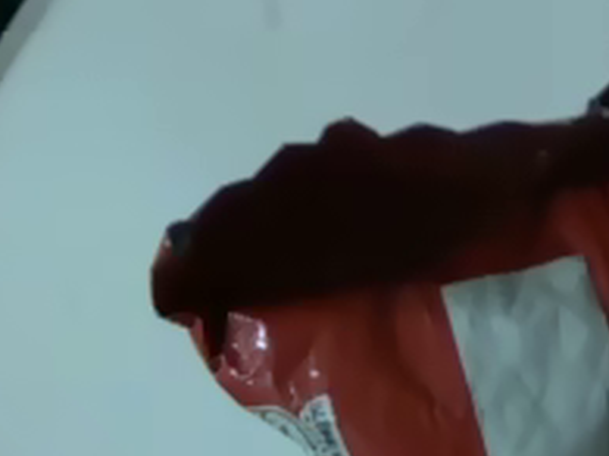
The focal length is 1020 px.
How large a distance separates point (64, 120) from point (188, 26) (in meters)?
0.08

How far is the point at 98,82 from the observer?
382mm

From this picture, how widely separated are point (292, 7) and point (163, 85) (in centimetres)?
6.8

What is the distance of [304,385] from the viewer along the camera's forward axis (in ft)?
0.24

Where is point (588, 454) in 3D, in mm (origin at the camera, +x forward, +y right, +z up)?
(65, 18, -15)

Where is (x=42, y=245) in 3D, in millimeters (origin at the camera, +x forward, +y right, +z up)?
(453, -103, -6)

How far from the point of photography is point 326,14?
30.6cm

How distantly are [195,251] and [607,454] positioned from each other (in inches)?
1.36

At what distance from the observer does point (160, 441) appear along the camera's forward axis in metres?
0.48

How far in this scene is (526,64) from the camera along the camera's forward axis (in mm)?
274

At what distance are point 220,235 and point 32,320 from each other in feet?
1.39

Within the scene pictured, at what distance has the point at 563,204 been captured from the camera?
7.4 cm

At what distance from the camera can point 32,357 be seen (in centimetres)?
50.3

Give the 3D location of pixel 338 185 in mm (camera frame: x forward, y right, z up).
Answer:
(79, 3, 3)

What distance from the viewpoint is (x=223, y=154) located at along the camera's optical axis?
36.3 centimetres

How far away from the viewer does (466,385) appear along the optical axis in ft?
0.23

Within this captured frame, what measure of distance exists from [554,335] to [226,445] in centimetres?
40.1
